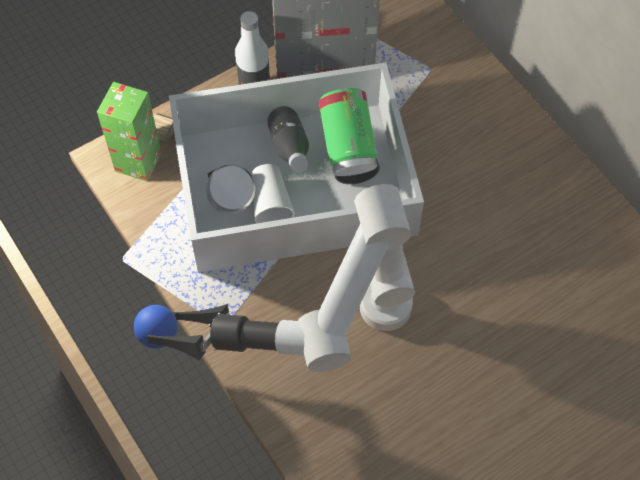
Q1. Estimate how far from the lens the bottle at x=251, y=52 is.
(A) 0.36 m
(B) 2.03 m
(C) 1.14 m
(D) 0.64 m
A1. B

Q2. What's the z-distance of the can at x=230, y=189 from the camera?
(A) 1.99 m
(B) 0.94 m
A2. A

Q3. From this vantage point, how far off is the ball at x=155, y=324?
(A) 0.91 m
(B) 1.81 m
A3. B

Q4. Which is farther out, point x=264, y=29 or the box at x=130, y=131?
(A) the box at x=130, y=131
(B) point x=264, y=29
A4. B

Q5. What's nearer the camera in this picture, point x=462, y=4 or point x=293, y=297?
(A) point x=293, y=297
(B) point x=462, y=4
A5. A

Q6. Judge whether point x=87, y=419 lies more than 6.7 m away from the camera.
(A) No
(B) Yes
A6. A

